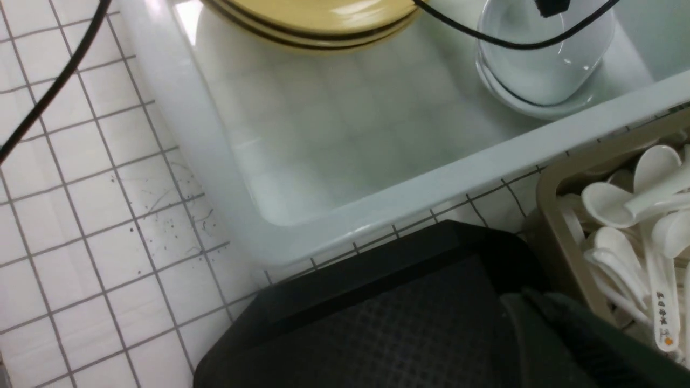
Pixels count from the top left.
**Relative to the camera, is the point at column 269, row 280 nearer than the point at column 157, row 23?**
No.

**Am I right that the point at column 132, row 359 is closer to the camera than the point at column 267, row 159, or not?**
Yes.

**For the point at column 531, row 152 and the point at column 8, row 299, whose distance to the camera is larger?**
The point at column 8, row 299.

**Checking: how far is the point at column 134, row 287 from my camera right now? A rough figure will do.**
Roughly 387 millimeters.

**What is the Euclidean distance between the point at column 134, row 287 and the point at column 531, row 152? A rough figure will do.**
Roughly 312 millimeters.

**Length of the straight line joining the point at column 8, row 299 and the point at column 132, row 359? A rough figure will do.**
Roughly 103 millimeters.

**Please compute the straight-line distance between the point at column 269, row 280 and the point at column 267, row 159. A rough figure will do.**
Roughly 107 millimeters.

